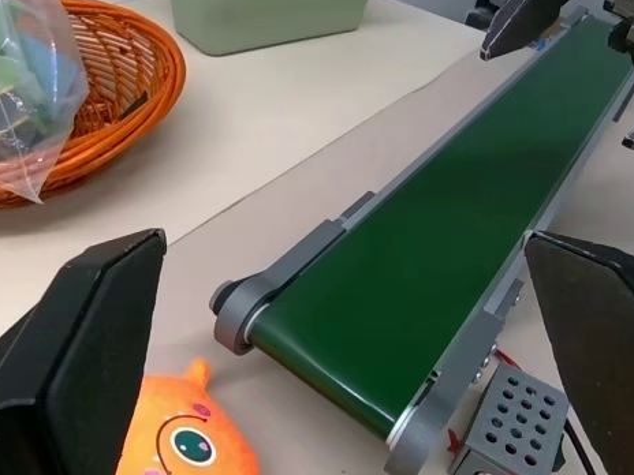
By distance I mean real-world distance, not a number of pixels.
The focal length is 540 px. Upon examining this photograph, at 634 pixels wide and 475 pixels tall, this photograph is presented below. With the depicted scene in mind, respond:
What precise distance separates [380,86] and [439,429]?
1.474 ft

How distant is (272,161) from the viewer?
1.505 feet

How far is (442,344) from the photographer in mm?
257

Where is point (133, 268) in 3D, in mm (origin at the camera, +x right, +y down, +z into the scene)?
(-28, 5, 82)

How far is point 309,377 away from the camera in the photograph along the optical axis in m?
0.24

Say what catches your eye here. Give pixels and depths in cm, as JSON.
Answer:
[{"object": "conveyor belt", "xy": [433, 239], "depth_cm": 31.1}]

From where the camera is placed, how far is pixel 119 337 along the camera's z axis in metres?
0.08

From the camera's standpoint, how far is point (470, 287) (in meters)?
0.29

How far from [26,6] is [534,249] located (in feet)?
1.19

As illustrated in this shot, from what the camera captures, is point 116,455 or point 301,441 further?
point 301,441

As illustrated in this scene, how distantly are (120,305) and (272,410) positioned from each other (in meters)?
0.22

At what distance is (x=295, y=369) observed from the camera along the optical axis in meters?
0.24

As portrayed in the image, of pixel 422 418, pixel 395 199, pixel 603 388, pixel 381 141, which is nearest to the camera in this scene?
pixel 603 388

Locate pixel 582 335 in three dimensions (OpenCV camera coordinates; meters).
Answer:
(0.041, 0.015, 0.086)

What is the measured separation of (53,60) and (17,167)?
0.10 metres

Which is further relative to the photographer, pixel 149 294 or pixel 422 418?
pixel 422 418

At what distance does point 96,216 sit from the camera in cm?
37.6

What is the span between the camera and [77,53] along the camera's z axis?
0.39m
